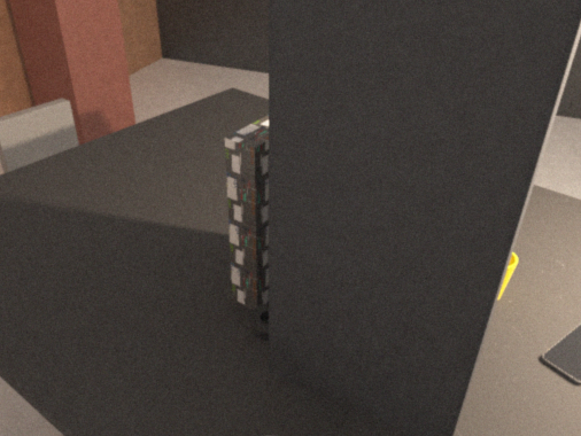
[request] need distance the surface at (444, 423) to the surface at (533, 150)
In millimeters, please.
[reply] 394
[request] Quick check: how far is the surface at (554, 180) from the surface at (241, 435) (millimeters)?
[reply] 2373
[request] From this vantage point, how far off is the surface at (444, 423) (millimeters)?
[reply] 708
